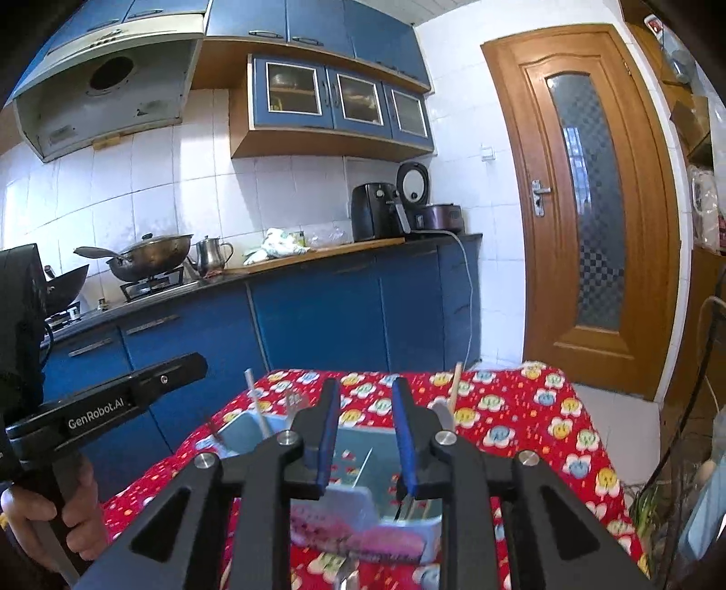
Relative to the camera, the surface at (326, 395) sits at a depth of 10.6 centimetres.
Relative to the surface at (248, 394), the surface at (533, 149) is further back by 52.9 centimetres.
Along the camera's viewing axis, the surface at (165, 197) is 87.3 centimetres out.
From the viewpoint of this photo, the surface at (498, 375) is 41.7 centimetres away.
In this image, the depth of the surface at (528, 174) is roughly 106.4 centimetres.
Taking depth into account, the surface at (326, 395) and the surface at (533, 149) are 147.8 centimetres apart.
